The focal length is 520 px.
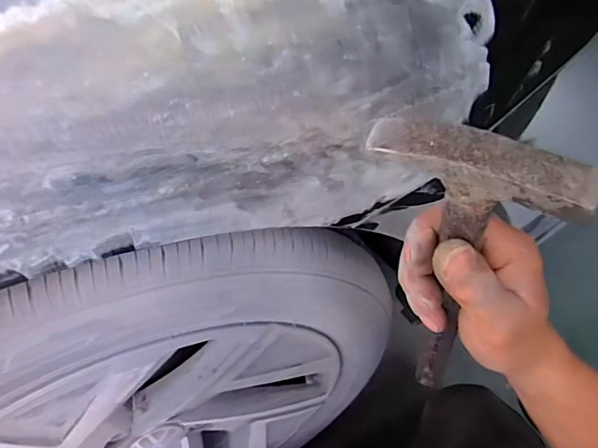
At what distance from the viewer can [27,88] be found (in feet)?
0.74

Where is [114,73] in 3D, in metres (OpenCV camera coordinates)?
(-0.081, -0.066, 0.236)

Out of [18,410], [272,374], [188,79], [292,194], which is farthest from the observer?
[272,374]

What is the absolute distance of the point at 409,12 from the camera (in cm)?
29.3

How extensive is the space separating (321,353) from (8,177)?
0.44 meters

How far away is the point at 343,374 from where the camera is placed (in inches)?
26.74

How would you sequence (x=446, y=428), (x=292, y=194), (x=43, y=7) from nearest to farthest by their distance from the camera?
(x=43, y=7) → (x=292, y=194) → (x=446, y=428)

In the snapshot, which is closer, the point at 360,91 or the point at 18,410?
the point at 360,91

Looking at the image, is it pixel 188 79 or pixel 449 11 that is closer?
pixel 188 79

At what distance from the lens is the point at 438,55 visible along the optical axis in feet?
1.05

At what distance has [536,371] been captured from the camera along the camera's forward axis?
0.972 ft

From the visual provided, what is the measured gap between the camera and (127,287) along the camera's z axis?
384 mm

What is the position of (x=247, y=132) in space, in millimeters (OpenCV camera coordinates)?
(-27, -49, 282)

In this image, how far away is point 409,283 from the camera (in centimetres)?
29.5

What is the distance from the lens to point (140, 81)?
0.24 metres

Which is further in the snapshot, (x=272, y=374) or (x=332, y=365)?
(x=332, y=365)

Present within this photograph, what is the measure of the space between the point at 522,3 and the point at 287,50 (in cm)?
17.7

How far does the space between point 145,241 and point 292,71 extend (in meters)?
0.13

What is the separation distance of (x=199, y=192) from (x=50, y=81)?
0.317ft

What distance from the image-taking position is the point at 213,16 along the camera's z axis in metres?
0.24

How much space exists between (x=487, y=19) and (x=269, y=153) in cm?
16.6

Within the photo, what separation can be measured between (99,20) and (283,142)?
0.11 meters

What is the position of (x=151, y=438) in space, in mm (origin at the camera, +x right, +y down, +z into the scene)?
(-169, 249, 602)
